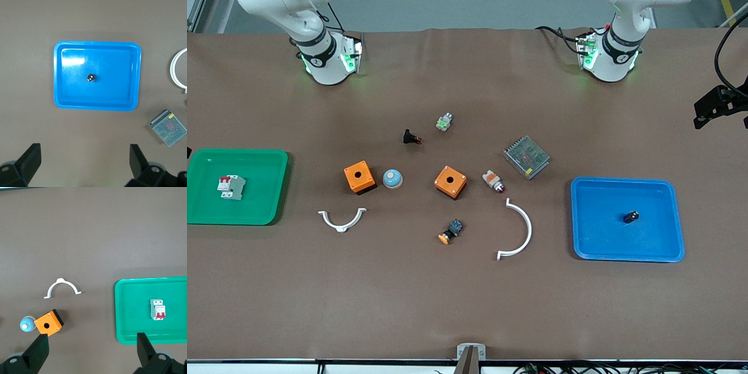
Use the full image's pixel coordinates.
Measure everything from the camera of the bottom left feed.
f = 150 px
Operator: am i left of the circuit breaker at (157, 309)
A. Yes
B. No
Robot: A
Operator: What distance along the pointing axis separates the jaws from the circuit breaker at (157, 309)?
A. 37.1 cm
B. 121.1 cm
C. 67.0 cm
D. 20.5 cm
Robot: A
